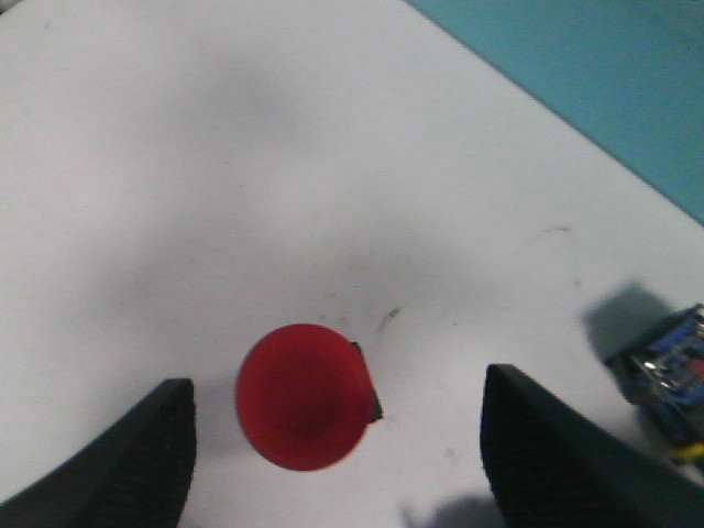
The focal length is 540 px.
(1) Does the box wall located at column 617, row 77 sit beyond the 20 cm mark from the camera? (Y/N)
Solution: Y
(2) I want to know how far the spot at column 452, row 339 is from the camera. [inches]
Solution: Around 8.9 in
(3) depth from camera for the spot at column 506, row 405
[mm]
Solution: Around 99 mm
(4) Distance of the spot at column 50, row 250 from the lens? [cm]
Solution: Around 24.4 cm
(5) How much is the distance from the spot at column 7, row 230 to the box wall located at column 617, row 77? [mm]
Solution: Around 284 mm
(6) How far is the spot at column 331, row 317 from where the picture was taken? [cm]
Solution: Around 23.2 cm
